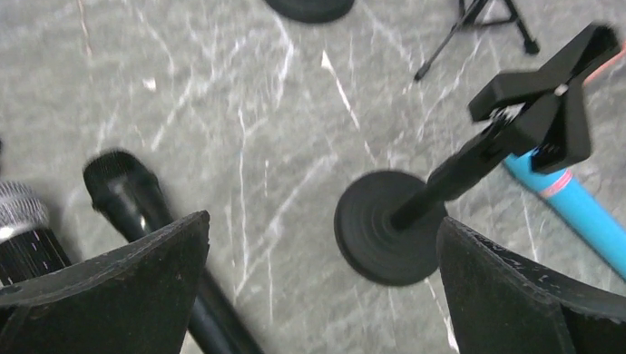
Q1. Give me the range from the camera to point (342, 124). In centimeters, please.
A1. The range from the camera to point (342, 124) is 39.8 centimeters.

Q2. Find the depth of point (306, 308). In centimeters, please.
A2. In camera coordinates, point (306, 308) has a depth of 32.7 centimeters.

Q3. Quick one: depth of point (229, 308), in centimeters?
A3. Along the camera's viewing axis, point (229, 308) is 29.6 centimeters out.

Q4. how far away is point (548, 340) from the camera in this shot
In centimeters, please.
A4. Looking through the camera, point (548, 340) is about 6.9 centimeters away.

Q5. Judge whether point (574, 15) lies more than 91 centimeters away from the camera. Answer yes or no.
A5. No

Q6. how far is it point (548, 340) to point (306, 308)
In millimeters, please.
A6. The Euclidean distance from point (548, 340) to point (306, 308) measures 275 millimeters.

